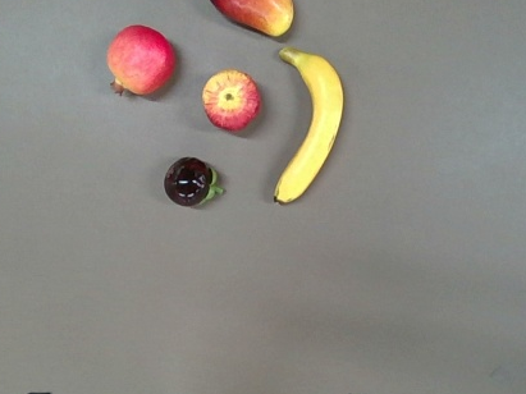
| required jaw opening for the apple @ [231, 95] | 7 cm |
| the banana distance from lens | 59 cm |
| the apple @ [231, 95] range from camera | 57 cm |
